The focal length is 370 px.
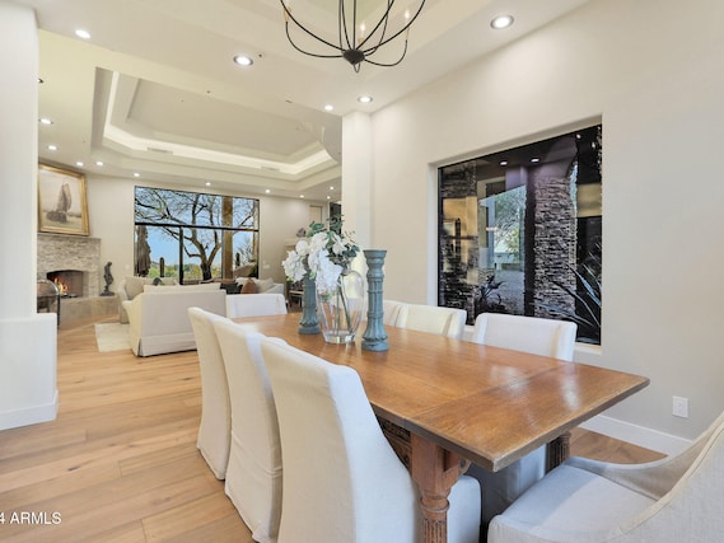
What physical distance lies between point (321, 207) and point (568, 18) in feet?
31.2

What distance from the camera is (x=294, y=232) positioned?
11289 millimetres

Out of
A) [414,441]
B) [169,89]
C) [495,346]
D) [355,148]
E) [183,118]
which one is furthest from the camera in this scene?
[183,118]

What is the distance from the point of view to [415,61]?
11.0ft

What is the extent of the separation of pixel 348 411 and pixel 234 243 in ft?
32.9

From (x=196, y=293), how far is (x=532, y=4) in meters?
4.79

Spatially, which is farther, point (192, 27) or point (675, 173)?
point (192, 27)

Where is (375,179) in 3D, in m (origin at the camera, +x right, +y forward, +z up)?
(0.18, 4.54, 1.13)

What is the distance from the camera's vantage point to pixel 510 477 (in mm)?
1438

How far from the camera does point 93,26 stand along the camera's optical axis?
9.67 ft

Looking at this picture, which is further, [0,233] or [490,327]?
[0,233]

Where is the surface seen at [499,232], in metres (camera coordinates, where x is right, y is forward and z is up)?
(1.29, 3.39, 0.37)

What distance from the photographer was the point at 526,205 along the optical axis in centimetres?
316

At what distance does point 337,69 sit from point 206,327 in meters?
2.87

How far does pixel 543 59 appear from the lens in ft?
9.28

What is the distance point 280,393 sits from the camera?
121 centimetres

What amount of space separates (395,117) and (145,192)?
745 cm

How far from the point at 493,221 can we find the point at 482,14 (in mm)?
1658

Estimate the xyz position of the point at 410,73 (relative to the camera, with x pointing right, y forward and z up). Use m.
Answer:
(0.48, 3.57, 1.93)

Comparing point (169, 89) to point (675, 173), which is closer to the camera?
point (675, 173)

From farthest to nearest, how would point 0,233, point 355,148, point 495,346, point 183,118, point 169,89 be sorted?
1. point 183,118
2. point 169,89
3. point 355,148
4. point 0,233
5. point 495,346

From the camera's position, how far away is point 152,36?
3.04 metres

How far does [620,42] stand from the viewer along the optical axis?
2406 mm
